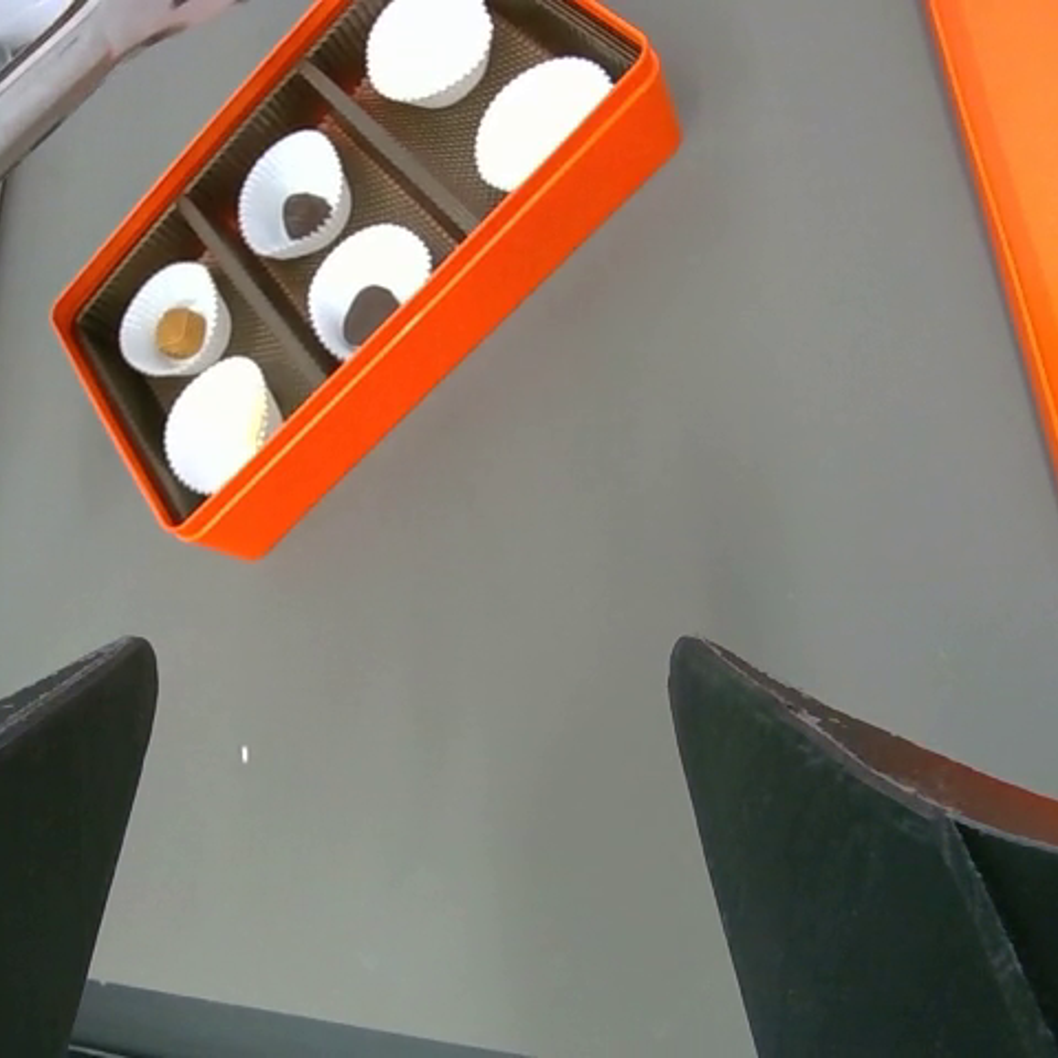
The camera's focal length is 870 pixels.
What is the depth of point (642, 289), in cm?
40.7
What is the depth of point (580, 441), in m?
0.402
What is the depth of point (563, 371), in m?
0.415
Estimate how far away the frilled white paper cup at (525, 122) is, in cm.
40.1
